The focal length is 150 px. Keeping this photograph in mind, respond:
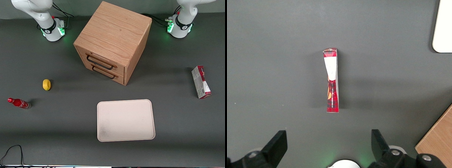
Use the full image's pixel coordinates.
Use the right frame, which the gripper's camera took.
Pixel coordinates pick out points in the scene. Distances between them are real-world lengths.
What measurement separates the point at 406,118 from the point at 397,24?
376mm

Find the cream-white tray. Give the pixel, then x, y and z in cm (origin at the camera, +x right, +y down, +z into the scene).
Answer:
(446, 23), at (36.1, -20.6, 49.2)

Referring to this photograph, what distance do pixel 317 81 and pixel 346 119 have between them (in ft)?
0.673

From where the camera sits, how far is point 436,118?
601 millimetres

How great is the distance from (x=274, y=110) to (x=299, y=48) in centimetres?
29.2

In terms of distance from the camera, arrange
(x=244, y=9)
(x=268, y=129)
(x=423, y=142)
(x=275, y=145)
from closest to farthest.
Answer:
(x=275, y=145), (x=244, y=9), (x=423, y=142), (x=268, y=129)

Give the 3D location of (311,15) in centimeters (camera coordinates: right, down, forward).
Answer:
(-9.7, -24.0, 50.4)

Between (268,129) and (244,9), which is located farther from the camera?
(268,129)

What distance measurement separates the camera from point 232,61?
0.565 m

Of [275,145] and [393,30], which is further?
[393,30]

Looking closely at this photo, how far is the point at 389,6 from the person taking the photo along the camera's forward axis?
48.6 cm

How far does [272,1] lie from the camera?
0.496m

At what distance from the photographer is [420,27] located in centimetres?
50.1

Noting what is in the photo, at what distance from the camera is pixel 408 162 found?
0.325ft

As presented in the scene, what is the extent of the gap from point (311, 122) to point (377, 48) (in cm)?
41.1

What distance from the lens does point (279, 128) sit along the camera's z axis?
0.648 m

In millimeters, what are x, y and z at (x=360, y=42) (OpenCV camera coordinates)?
(74, -151, 524)

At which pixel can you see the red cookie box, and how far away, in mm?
(332, 80), 467 mm

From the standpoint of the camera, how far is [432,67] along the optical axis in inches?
21.23
